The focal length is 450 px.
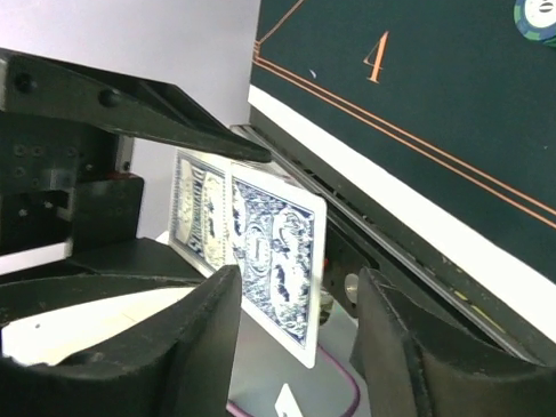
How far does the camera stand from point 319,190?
519 millimetres

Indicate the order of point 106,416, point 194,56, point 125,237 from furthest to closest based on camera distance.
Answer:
point 194,56 > point 125,237 > point 106,416

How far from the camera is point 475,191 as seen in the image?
12.43 inches

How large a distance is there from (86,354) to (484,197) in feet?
0.97

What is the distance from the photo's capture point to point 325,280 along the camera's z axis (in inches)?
19.47

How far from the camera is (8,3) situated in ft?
1.75

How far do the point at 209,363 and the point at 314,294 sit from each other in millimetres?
58

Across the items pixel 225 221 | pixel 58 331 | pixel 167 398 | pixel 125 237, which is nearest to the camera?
pixel 167 398

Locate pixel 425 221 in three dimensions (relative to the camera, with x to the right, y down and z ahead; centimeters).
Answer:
(12.1, 1.0, 36.3)

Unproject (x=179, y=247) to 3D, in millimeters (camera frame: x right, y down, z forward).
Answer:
(-55, 22, 255)

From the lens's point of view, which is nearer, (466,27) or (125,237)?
(125,237)

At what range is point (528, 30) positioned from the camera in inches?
9.64

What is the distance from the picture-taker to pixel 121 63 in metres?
0.61

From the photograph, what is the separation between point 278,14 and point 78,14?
0.24m

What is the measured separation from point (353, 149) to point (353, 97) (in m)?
0.05

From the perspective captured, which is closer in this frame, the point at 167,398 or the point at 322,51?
the point at 167,398

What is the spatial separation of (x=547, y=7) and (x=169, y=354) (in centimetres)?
26.4

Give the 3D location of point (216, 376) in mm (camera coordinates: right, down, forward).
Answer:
(-15, 41, 111)

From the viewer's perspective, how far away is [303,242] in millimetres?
155

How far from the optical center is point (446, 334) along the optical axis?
0.09 meters

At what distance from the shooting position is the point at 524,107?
27.8 cm

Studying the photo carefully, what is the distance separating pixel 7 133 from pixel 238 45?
0.51 metres

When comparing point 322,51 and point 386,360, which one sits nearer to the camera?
point 386,360
